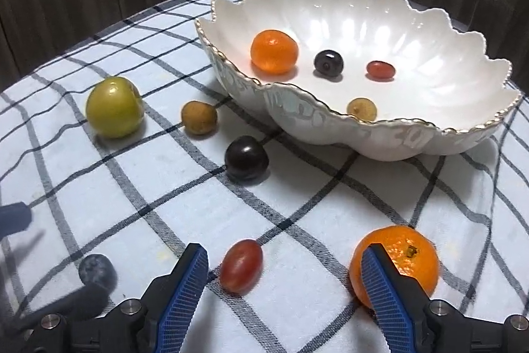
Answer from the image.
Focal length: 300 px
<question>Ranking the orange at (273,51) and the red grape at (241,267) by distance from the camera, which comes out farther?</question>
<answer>orange</answer>
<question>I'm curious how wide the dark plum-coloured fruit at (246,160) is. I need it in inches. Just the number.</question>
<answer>1</answer>
